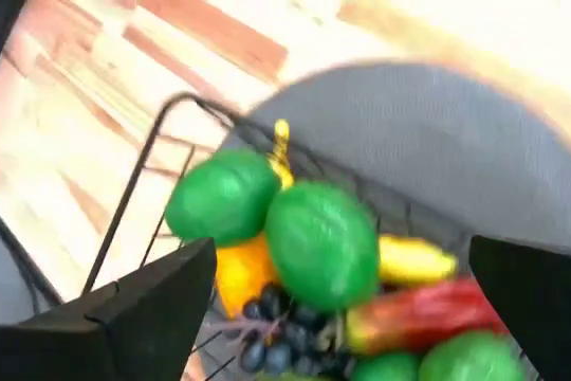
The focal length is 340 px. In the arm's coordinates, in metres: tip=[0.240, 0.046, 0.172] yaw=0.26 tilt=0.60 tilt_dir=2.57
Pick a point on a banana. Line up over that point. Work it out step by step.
Banana: pixel (412, 259)
Where the gripper would land: (421, 228)
Offset right in the picture ≈ -0.001 m
Offset up in the picture ≈ -0.020 m
Picture right, in the arm's axes = (cos(yaw), sin(yaw)) = (cos(0.26), sin(0.26)) = (0.966, 0.257)
Picture up, in the arm's axes = (-sin(yaw), cos(yaw)) = (-0.257, 0.966)
Move = offset right × picture right + offset up × picture up = -0.001 × (0.966, 0.257) + (-0.020) × (-0.257, 0.966) = (0.004, -0.020) m
New position = tip + move = (0.240, 0.046) + (0.004, -0.020) = (0.244, 0.026) m
Distance to move = √(0.004² + (-0.020)²) = 0.02040 m
Lined up to begin with (within 0.02 m)? 0.02040 ≥ 0.02, so no
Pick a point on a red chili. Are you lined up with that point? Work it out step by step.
Red chili: pixel (423, 311)
Where the gripper would land: (421, 228)
Offset right in the picture ≈ 0.009 m
Offset up in the picture ≈ -0.046 m
Picture right, in the arm's axes = (cos(yaw), sin(yaw)) = (cos(0.26), sin(0.26)) = (0.966, 0.257)
Picture up, in the arm's axes = (-sin(yaw), cos(yaw)) = (-0.257, 0.966)
Move = offset right × picture right + offset up × picture up = 0.009 × (0.966, 0.257) + (-0.046) × (-0.257, 0.966) = (0.021, -0.042) m
New position = tip + move = (0.240, 0.046) + (0.021, -0.042) = (0.261, 0.004) m
Distance to move = √(0.021² + (-0.042)²) = 0.047 m
Lined up (within 0.02 m)? 0.047 ≥ 0.02, so no
